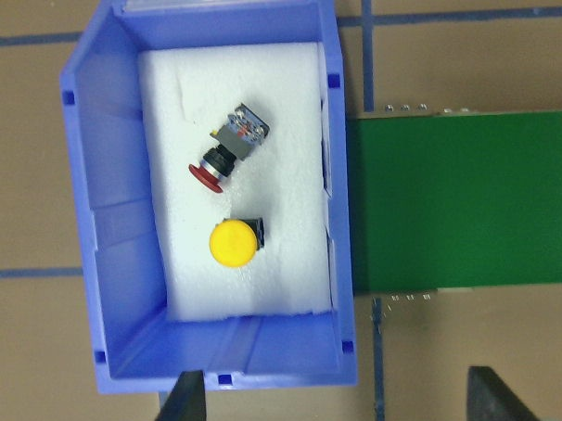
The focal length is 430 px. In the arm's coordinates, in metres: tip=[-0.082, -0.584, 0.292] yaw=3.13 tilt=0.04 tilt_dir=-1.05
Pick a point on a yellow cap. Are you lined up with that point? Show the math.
Yellow cap: at (234, 241)
Going straight down, the gripper lands at: (319, 261)
Error right in the image ≈ -0.069 m
Error up in the image ≈ 0.029 m
Image right, in the arm's axes = (cos(yaw), sin(yaw)) = (cos(3.13), sin(3.13)) = (-1.000, 0.012)
Image up, in the arm's axes = (-sin(yaw), cos(yaw)) = (-0.012, -1.000)
Move = error right × image right + error up × image up = -0.069 × (-1.000, 0.012) + 0.029 × (-0.012, -1.000) = (0.069, -0.030) m
Target = tip + move = (-0.082, -0.584) + (0.069, -0.030) = (-0.013, -0.614) m
Distance to move = √(0.069² + (-0.030)²) = 0.075 m
Lined up (within 0.02 m)? 0.075 ≥ 0.02, so no
